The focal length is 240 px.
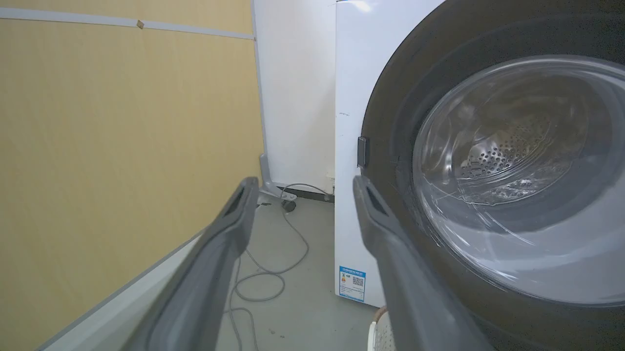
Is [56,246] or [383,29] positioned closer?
[383,29]

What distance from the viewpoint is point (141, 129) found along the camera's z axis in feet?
2.147

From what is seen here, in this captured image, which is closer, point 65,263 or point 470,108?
point 470,108

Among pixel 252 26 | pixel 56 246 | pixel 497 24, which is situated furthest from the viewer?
pixel 252 26

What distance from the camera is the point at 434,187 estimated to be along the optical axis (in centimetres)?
48.5

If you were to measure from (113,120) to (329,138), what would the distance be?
30.00 inches

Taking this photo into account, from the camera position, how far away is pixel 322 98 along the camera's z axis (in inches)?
40.59

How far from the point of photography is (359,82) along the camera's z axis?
43.8cm

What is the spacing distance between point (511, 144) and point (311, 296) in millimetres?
643

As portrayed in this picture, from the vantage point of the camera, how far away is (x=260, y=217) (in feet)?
3.758

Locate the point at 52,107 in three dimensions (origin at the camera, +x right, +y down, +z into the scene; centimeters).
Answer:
(-53.6, -12.9, 47.1)

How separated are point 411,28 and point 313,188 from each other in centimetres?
92.0

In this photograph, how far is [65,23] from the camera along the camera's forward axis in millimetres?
463

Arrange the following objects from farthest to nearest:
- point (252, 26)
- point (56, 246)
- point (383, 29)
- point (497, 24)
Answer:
point (252, 26) > point (56, 246) > point (383, 29) > point (497, 24)

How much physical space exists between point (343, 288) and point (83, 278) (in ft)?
2.217

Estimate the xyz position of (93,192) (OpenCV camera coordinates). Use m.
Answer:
(-0.530, 0.058, 0.567)

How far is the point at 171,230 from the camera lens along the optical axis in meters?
0.801

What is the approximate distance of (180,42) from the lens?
2.355ft

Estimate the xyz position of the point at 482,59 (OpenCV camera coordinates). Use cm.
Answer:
(25.8, -16.4, 34.6)

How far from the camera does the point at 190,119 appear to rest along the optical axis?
803 mm

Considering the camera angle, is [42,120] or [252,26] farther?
[252,26]

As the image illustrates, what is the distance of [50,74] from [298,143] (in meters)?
0.848

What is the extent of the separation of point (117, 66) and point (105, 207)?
1.180ft
